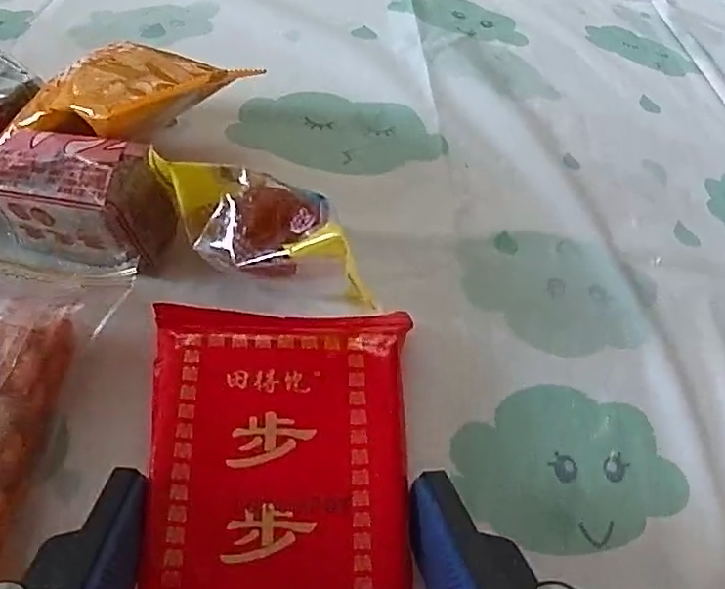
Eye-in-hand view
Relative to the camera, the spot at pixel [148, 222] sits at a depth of 14 cm.
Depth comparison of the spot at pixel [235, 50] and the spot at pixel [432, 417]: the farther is the spot at pixel [235, 50].
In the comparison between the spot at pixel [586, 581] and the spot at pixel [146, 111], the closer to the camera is the spot at pixel [586, 581].
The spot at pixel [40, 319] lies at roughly 12 cm from the camera.
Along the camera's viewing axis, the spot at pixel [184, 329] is 13 cm out.
